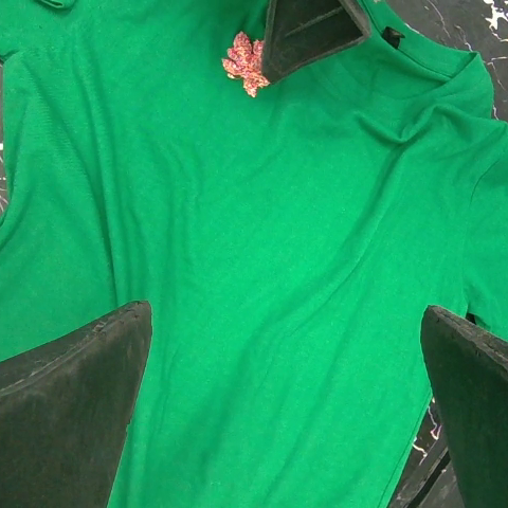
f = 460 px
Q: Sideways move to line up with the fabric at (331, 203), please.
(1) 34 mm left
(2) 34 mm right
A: (2) 34 mm right
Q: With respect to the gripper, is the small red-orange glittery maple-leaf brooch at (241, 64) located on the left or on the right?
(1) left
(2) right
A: (1) left
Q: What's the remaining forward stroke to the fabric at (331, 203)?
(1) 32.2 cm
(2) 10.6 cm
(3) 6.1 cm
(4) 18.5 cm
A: (4) 18.5 cm
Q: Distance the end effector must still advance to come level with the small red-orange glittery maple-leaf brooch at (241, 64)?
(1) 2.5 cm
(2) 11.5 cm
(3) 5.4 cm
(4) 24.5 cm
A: (4) 24.5 cm
